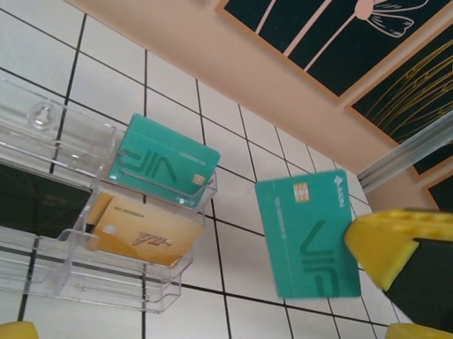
Prompt: To push the orange-tan card located at (146, 237) out of the shot without it ever being centred, should the camera turn right or left?
Response: Right.

Prompt: If the camera rolled a half turn around its lens axis, which side of the image would the orange-tan card located at (146, 237) be on, right or left?
Response: Right.

Prompt: If the black card located at (5, 199) were pushed sideways toward the image's nearest edge, would it go left or right?
Response: Left.

Prompt: If the camera image is displayed rotated a half-turn, which side, right or left, would the teal card located at (169, 164) be on relative to the black card located at (5, 199)?
Response: Left.

